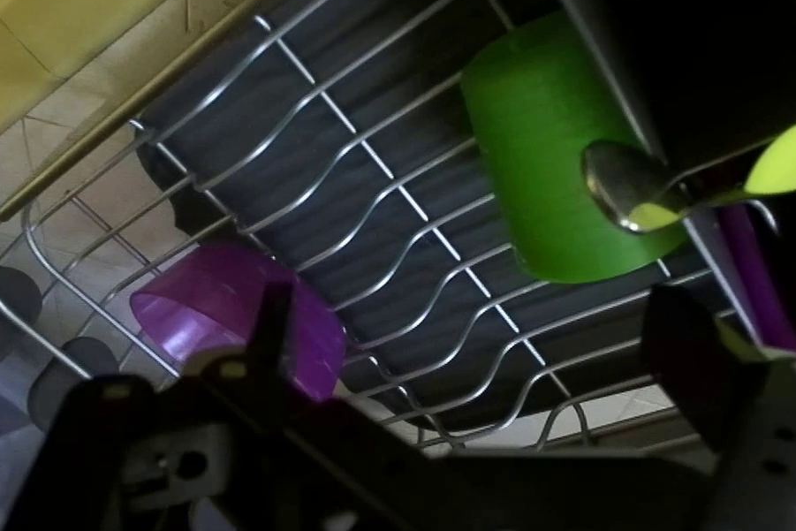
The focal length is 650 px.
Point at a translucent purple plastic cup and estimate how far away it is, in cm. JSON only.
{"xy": [220, 294], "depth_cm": 30.5}
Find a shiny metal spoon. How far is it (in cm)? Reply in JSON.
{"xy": [613, 172], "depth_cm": 14.5}
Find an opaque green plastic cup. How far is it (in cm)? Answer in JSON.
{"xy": [550, 155], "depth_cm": 22.9}
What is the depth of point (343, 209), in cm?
34.5
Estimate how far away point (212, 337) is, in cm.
38.0
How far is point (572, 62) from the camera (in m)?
0.218
